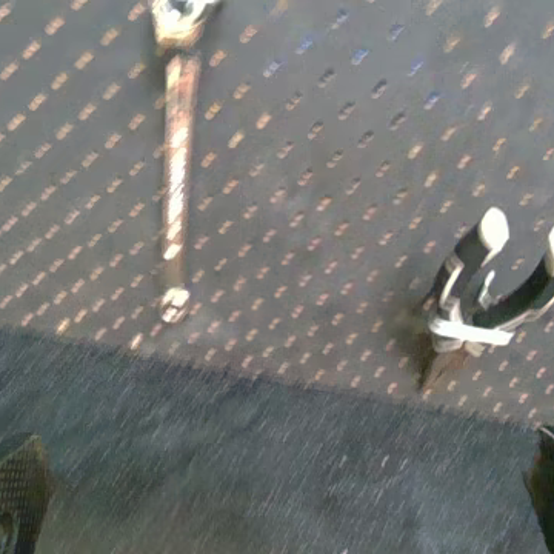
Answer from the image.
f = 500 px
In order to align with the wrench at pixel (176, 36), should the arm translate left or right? Left
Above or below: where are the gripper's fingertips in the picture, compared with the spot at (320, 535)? Above
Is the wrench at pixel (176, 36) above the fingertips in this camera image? Yes
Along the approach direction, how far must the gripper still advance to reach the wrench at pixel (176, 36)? About 0.169 m
